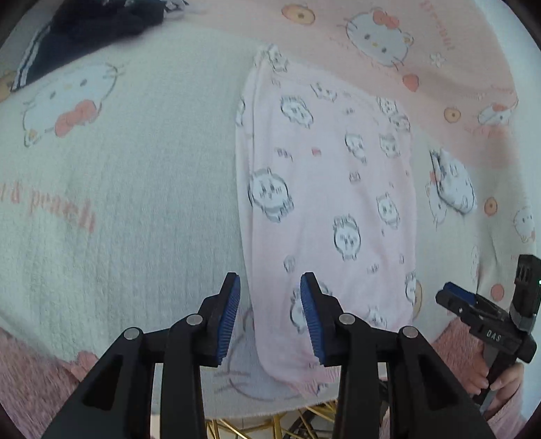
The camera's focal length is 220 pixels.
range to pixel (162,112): 18 centimeters
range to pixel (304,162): 22 centimeters
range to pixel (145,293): 14 centimeters
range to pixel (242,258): 18 centimeters
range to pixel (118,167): 15 centimeters
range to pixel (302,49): 29 centimeters
